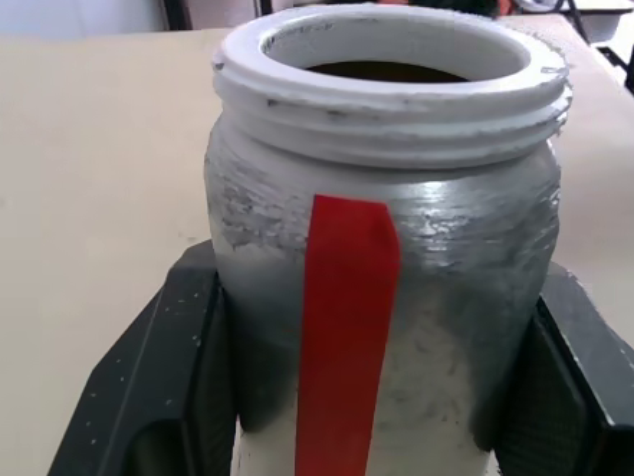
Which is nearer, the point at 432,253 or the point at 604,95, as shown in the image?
the point at 432,253

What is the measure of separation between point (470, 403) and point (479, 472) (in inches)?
0.74

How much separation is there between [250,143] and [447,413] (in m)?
0.039

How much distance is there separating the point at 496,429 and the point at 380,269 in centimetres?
3.6

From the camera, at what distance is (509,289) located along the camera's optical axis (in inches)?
2.46

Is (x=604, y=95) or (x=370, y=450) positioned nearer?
(x=370, y=450)

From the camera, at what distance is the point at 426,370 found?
64 mm

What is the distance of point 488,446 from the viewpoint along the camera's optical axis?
0.080m

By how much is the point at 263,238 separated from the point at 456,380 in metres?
0.027

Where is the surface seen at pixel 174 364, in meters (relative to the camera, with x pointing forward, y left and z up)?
(0.062, 0.015, -0.014)

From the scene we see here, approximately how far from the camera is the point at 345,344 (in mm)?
62

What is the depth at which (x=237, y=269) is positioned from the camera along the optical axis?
0.066 metres

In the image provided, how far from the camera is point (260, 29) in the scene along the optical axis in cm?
7.0

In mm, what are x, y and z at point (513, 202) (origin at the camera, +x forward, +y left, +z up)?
(60, -21, 4)

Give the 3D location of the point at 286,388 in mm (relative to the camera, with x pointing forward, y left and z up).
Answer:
(69, 4, -18)

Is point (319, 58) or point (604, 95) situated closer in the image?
point (319, 58)

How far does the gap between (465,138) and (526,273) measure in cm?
1.8

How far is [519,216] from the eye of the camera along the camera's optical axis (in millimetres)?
61

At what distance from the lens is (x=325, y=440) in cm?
7.0

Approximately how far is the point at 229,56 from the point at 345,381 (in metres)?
0.039

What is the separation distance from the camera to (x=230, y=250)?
66 millimetres
